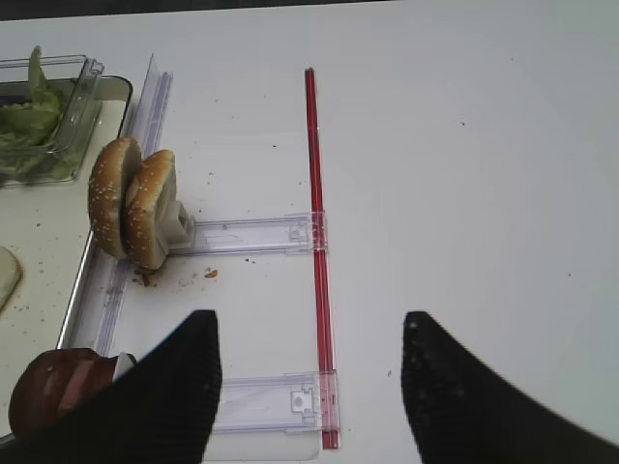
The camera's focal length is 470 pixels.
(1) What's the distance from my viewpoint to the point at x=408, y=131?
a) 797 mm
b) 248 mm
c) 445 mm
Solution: c
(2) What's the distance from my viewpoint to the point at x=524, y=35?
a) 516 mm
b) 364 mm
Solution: a
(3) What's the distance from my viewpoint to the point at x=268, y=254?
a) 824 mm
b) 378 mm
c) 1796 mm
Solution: b
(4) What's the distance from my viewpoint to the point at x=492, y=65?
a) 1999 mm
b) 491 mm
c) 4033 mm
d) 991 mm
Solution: b
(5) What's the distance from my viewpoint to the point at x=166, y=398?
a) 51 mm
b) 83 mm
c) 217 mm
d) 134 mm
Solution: b
